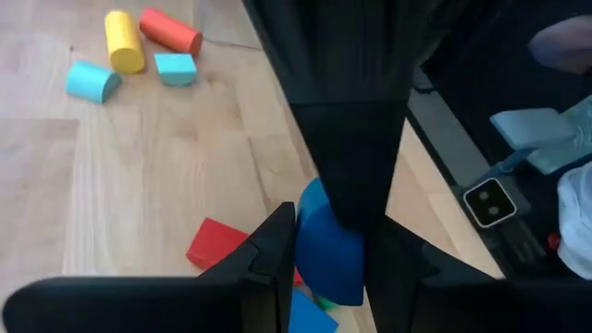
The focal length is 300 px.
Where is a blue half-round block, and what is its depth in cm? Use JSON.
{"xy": [93, 81], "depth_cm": 25.4}
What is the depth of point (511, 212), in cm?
29.4
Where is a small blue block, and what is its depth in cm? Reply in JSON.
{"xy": [176, 65], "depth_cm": 29.5}
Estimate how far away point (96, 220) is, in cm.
20.5
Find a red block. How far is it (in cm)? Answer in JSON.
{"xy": [218, 239], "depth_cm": 20.6}
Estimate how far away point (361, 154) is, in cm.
7.6
